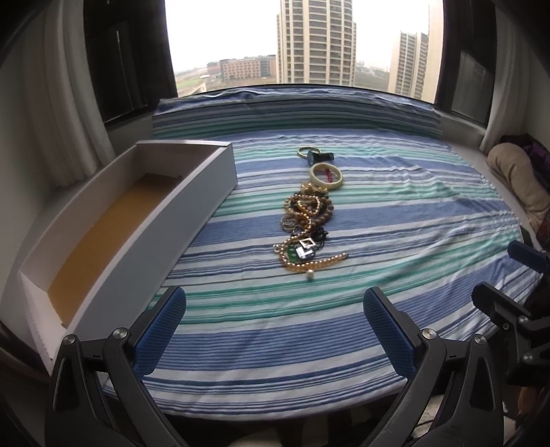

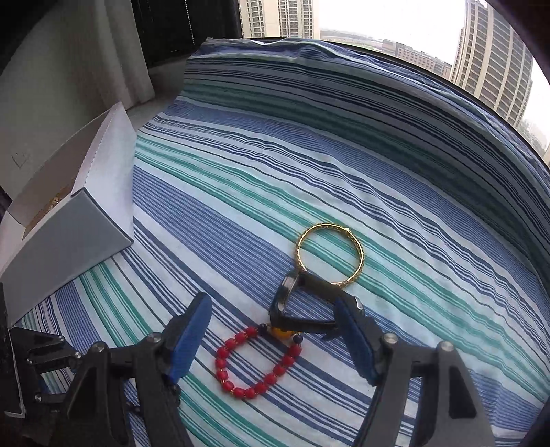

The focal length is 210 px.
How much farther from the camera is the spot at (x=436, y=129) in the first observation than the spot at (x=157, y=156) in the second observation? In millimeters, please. 372 mm.
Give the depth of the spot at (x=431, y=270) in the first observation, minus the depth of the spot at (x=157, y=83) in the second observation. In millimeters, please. -212 mm.
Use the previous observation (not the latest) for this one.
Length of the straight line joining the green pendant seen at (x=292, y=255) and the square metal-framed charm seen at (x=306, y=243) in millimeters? About 30 mm.
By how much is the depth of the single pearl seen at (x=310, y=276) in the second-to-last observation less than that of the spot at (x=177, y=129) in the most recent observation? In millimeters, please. 52 mm.
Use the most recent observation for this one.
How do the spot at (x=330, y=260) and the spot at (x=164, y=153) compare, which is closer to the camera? The spot at (x=330, y=260).
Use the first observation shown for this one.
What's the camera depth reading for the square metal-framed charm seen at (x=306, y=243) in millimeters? About 330 mm.
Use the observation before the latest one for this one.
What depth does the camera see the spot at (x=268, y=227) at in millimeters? About 369 mm.
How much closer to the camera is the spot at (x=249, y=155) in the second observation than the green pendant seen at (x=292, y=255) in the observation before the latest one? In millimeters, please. 48 mm.
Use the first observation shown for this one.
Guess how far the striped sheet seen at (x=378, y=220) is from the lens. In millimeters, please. About 371 mm.
